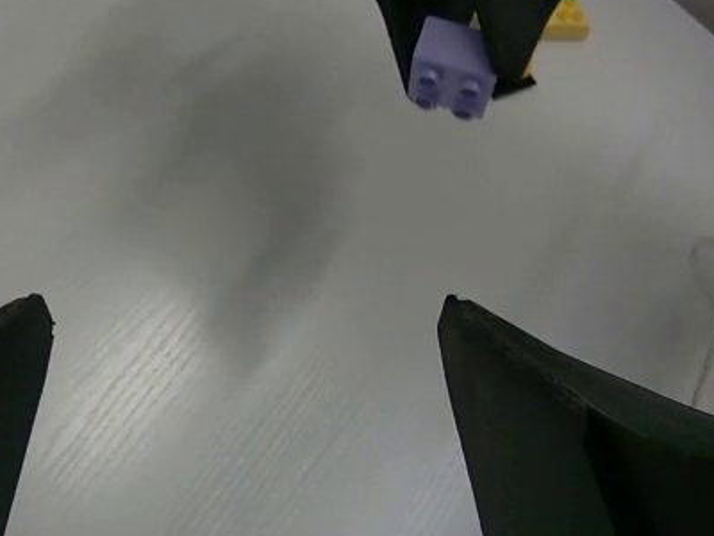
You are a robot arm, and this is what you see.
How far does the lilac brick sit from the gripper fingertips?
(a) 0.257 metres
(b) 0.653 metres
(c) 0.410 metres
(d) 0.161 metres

d

